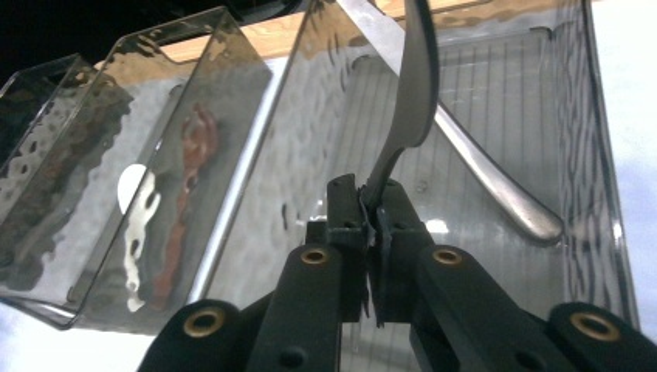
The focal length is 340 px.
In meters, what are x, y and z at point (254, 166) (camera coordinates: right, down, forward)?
(-0.040, -0.010, 0.184)

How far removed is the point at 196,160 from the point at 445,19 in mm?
216

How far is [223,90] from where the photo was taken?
28.1cm

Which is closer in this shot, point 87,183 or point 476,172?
point 476,172

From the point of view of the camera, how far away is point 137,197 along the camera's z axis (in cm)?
21.2

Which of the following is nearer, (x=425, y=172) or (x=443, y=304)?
(x=443, y=304)

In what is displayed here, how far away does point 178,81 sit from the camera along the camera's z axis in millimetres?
395

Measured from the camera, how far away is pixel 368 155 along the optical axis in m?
0.24

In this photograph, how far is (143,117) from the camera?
1.233ft

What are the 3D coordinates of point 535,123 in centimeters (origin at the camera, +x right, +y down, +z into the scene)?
(12.6, -3.8, 20.4)

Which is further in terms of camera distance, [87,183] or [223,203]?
[87,183]

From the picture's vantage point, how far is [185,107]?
24.5cm

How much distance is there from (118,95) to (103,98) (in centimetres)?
1.8

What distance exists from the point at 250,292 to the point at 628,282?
157mm

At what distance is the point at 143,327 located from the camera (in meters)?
0.22

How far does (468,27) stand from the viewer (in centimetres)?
24.9

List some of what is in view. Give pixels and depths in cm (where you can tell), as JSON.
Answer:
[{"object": "long metal utensil", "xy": [496, 186], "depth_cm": 18.7}, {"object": "metal fork", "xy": [411, 93]}]

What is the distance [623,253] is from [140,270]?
0.793 feet
